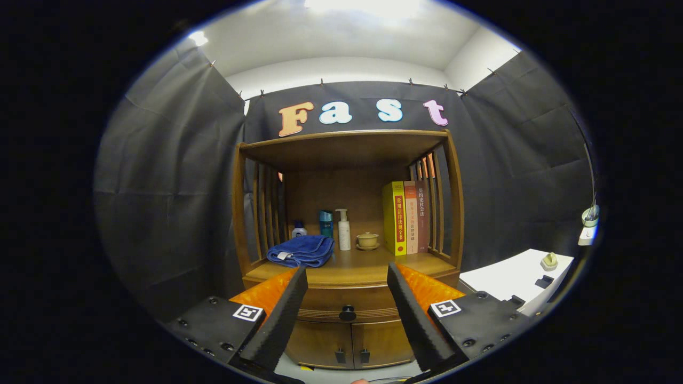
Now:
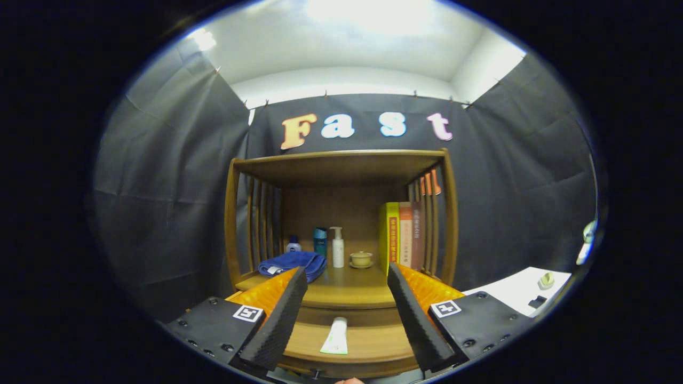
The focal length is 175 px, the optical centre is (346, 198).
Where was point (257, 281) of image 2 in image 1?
[267, 269]
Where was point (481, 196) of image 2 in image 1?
[478, 179]
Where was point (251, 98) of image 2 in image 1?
[246, 90]
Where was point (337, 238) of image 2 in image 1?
[343, 220]
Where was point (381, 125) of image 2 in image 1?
[378, 111]
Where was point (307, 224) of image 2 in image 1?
[312, 208]
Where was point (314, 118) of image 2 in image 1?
[311, 106]
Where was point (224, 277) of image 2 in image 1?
[231, 268]
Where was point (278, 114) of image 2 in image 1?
[274, 104]
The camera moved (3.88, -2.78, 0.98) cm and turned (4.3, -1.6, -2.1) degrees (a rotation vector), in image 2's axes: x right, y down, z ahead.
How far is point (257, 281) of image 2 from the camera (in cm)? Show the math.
In image 1: (267, 269)
Lens distortion: too large to triangulate
Depth ≈ 42.5 cm
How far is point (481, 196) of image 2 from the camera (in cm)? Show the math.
In image 1: (478, 179)
Lens distortion: too large to triangulate
Depth ≈ 101.3 cm
